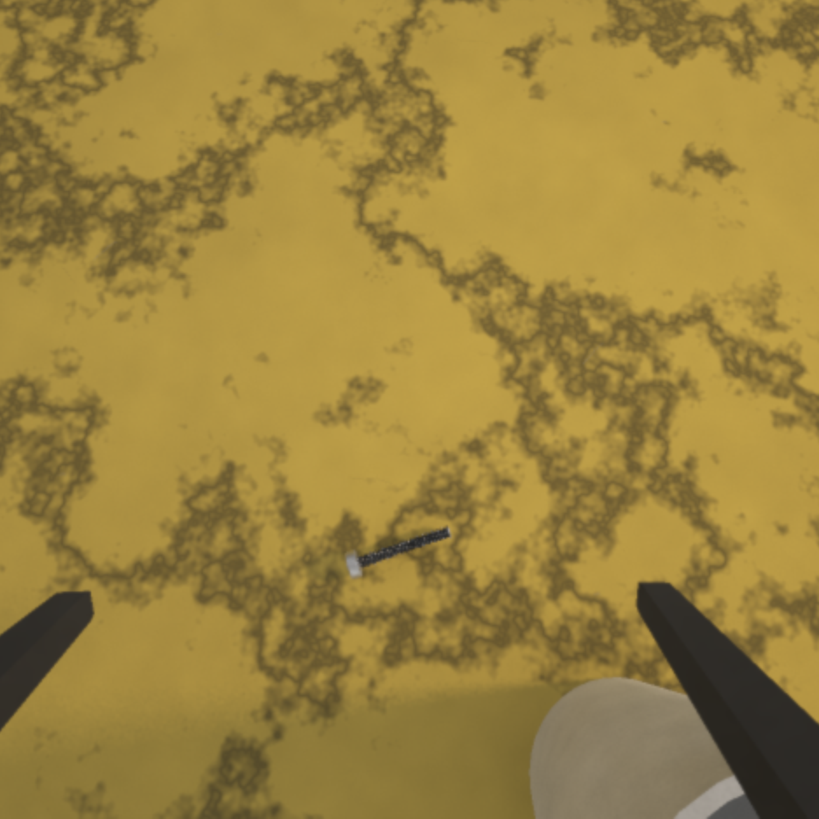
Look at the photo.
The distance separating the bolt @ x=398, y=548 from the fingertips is 91 millimeters.
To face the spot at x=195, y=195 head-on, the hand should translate 80 millimeters left and 87 millimeters up.
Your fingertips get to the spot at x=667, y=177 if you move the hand 116 millimeters right, 95 millimeters up and 158 millimeters forward.
